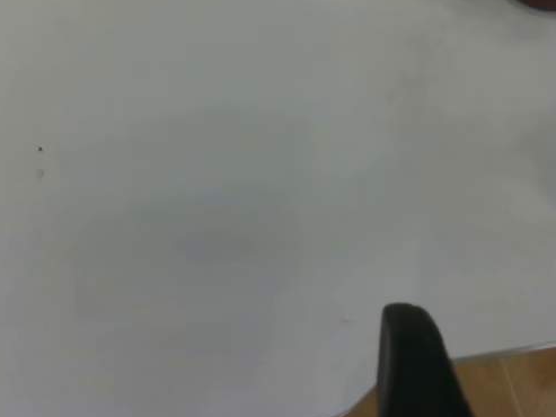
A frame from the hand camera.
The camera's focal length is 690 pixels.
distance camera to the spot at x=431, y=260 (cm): 50.0
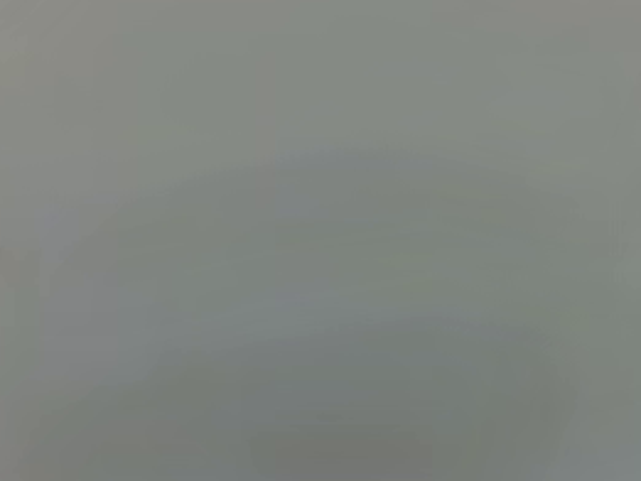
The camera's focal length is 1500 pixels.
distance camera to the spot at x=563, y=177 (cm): 54.7
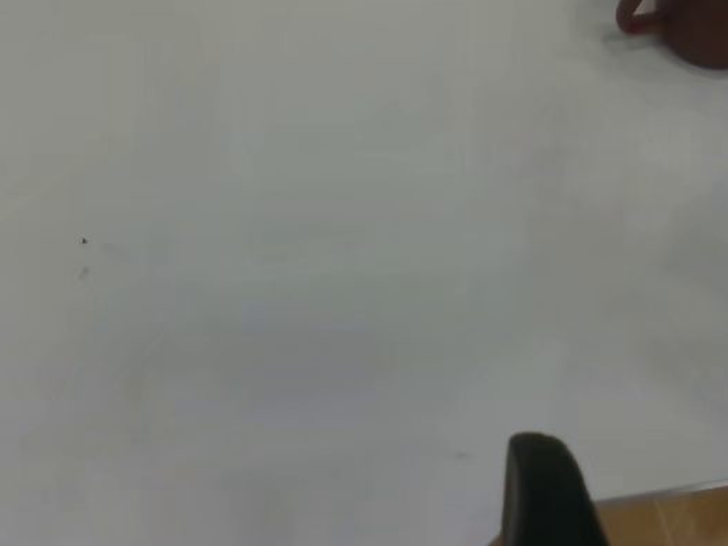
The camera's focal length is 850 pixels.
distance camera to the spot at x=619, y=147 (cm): 57.1
